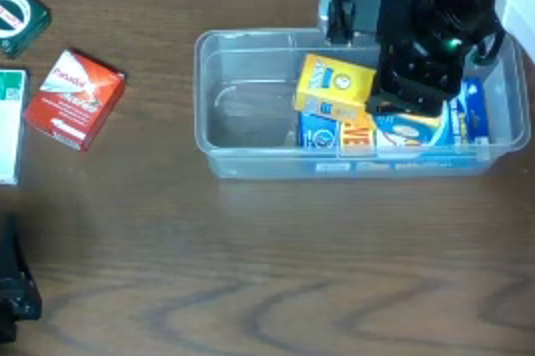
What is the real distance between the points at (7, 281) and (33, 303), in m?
0.04
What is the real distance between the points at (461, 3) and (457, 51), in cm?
5.9
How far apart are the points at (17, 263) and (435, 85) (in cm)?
37.0
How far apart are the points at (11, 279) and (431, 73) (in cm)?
38.1
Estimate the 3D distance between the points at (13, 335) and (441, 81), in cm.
40.9
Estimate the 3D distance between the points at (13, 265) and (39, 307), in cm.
5.5
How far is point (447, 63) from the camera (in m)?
0.77
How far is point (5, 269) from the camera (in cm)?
70.5
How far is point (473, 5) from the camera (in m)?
0.68
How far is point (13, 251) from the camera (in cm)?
71.9
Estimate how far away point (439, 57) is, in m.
0.76
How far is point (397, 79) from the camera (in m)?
0.76
